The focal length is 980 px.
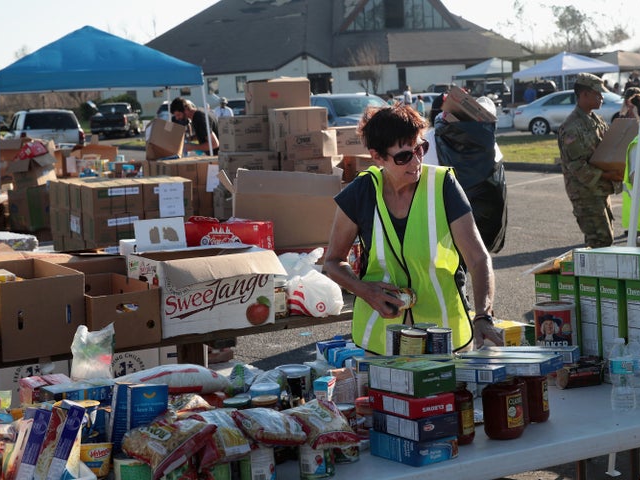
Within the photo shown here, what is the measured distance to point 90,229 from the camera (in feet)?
23.2

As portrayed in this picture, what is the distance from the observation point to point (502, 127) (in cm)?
3690

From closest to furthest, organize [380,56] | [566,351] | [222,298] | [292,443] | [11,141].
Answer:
[292,443]
[566,351]
[222,298]
[11,141]
[380,56]

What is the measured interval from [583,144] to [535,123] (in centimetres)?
2412

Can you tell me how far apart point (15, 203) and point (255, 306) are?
7.21 metres

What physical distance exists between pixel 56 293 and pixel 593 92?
4.55m

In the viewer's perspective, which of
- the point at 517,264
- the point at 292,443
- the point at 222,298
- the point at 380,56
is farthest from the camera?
the point at 380,56

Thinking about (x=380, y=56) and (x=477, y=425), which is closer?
(x=477, y=425)

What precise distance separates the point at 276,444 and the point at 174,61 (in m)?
10.0

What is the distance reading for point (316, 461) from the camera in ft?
8.59

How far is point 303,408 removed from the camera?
8.94 ft

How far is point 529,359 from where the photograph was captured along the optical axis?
9.80ft

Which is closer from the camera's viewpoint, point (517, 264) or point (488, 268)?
point (488, 268)

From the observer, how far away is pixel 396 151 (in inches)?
137

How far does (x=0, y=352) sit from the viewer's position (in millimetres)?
4537

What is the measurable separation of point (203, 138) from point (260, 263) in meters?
8.25

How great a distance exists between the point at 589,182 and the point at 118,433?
5789mm

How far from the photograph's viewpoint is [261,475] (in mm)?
2562

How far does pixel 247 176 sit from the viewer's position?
247 inches

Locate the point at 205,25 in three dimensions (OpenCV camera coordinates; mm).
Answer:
(-7643, -14318, 65407)

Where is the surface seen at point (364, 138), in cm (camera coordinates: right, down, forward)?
(16, -37, 358)

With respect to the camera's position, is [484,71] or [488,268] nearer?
[488,268]

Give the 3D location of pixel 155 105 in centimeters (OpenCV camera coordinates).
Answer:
(-1034, -845, 6155)
